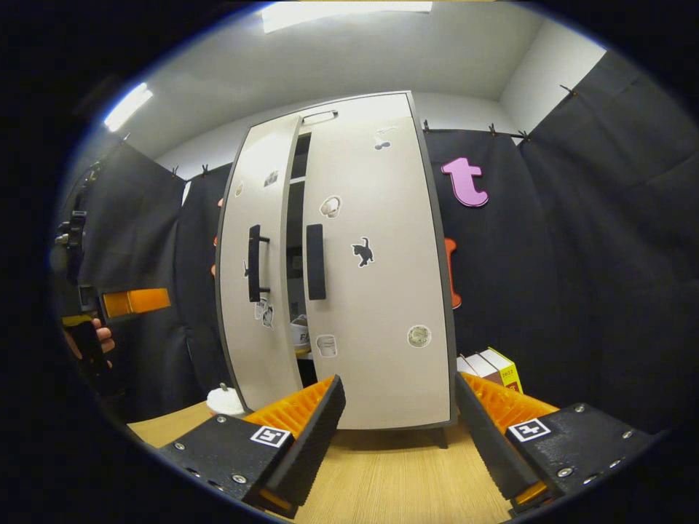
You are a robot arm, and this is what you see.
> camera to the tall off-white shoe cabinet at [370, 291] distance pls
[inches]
17.2 inches.
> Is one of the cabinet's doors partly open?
Yes, the left door is slightly open.
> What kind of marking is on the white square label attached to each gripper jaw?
Each label has a black-and-white square marker pattern printed on it.
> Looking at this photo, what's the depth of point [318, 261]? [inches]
17.5 inches.
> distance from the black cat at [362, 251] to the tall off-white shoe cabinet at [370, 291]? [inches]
3.5 inches.
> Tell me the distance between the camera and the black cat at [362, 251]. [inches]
17.9 inches.
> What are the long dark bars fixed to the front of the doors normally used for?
Pulling the doors open and shut
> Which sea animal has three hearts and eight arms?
An octopus
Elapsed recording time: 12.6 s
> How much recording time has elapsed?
The elapsed recording time is 12.6 seconds.
